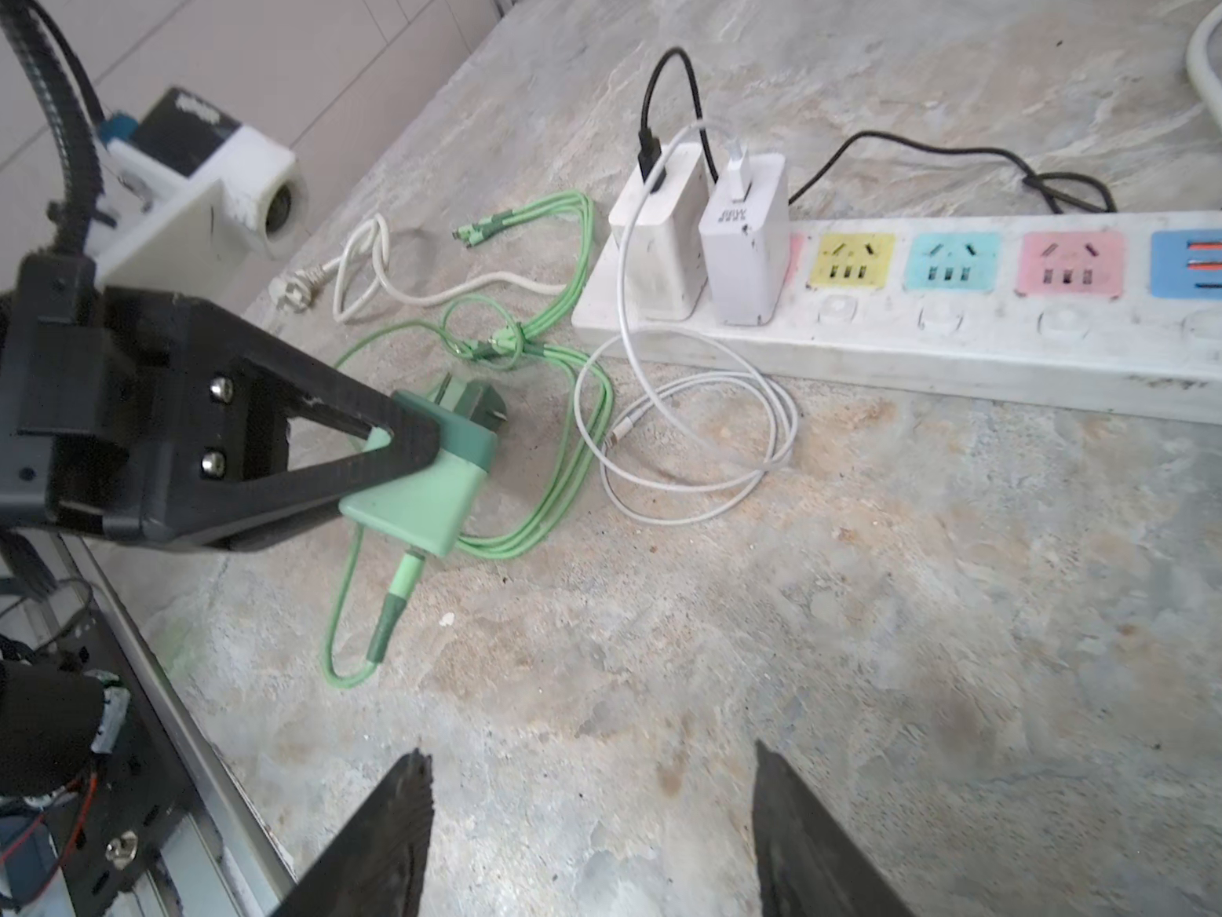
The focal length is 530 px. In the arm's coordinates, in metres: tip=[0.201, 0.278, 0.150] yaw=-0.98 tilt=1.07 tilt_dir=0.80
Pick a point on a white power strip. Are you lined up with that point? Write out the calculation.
White power strip: at (1004, 325)
Where the gripper would land if lowered straight down: (711, 813)
Gap right in the image ≈ 0.149 m
Gap up in the image ≈ 0.160 m
Image right, in the arm's axes = (cos(yaw), sin(yaw)) = (cos(-0.98), sin(-0.98)) = (0.557, -0.830)
Image up, in the arm's axes = (-sin(yaw), cos(yaw)) = (0.830, 0.557)
Move = gap right * image right + gap up * image up = 0.149 * (0.557, -0.830) + 0.160 * (0.830, 0.557) = (0.216, -0.035) m
Target = tip + move = (0.201, 0.278) + (0.216, -0.035) = (0.417, 0.243) m
Length of the move = sqrt(0.216^2 + (-0.035)^2) = 0.219 m
Lined up (within 0.02 m)? 0.219 >= 0.02, so no
